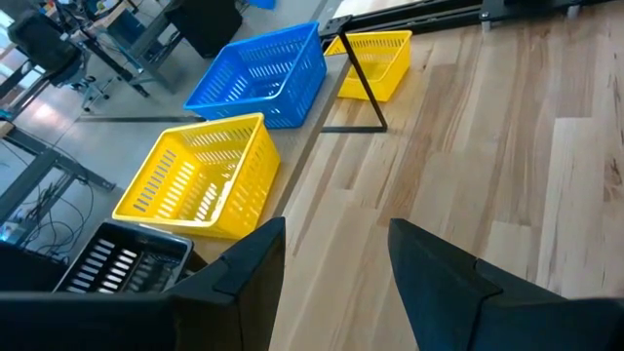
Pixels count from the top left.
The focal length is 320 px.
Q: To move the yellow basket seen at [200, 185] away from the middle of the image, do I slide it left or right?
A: left
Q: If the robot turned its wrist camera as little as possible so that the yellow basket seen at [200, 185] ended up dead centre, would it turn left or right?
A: left
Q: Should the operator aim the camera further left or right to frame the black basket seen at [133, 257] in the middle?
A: left
